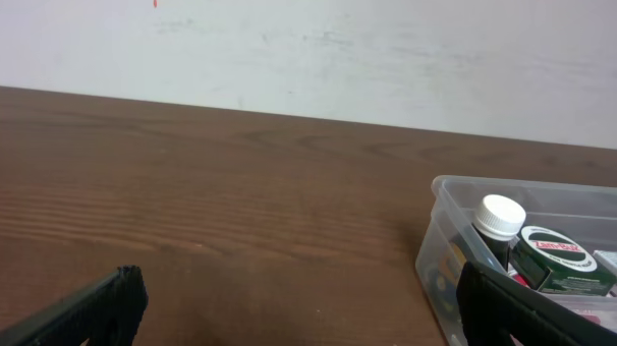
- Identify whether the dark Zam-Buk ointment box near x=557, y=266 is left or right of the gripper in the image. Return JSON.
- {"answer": "right"}
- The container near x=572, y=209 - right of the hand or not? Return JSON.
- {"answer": true}
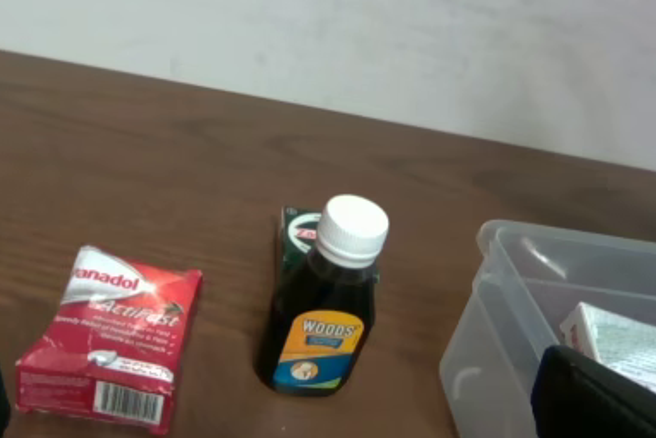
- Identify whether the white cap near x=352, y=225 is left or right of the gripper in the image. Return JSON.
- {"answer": "right"}
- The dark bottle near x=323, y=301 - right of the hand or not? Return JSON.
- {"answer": true}
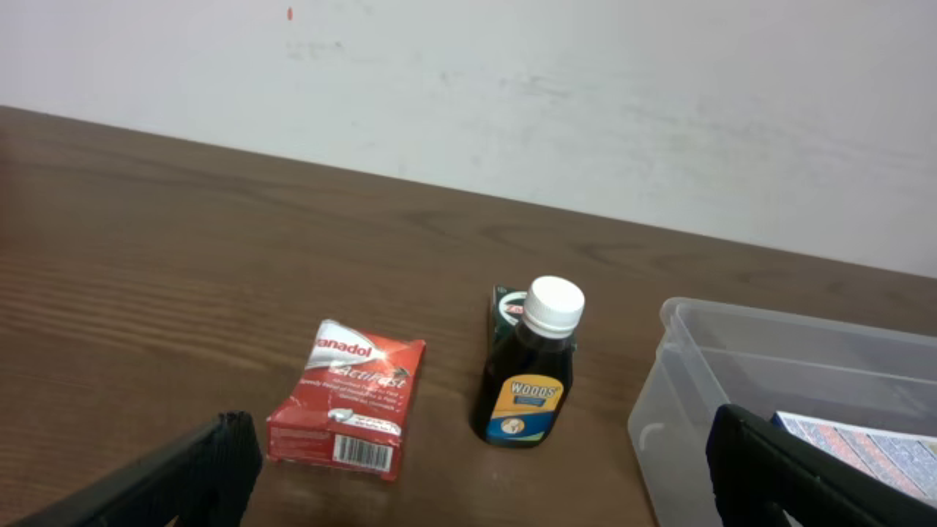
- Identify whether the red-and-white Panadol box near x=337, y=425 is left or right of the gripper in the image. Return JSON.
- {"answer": "left"}
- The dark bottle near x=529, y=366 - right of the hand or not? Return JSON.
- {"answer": true}
